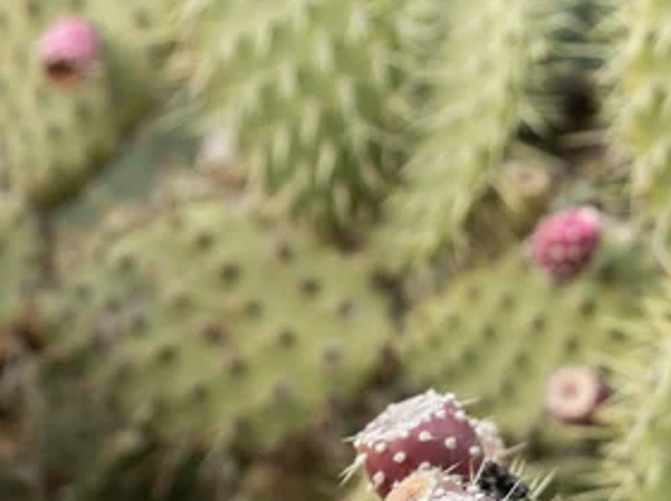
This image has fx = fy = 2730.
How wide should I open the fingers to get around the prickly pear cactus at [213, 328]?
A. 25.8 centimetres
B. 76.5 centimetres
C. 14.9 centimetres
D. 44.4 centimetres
C

